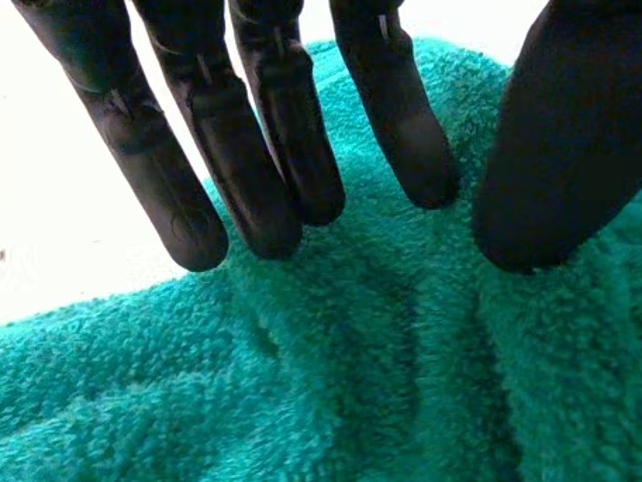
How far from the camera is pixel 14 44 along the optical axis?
462mm

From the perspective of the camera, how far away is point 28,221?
46.7cm

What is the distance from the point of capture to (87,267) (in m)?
0.487

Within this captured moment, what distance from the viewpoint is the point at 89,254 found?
0.488 metres

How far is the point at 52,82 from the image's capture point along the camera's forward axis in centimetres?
47.5

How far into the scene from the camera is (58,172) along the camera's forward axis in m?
0.477

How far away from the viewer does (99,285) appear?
49.2 centimetres

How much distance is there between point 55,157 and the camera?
476 mm

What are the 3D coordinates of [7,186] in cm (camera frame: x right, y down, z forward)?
(-25.1, -4.3, 46.0)

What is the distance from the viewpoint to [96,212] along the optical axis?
0.490 meters
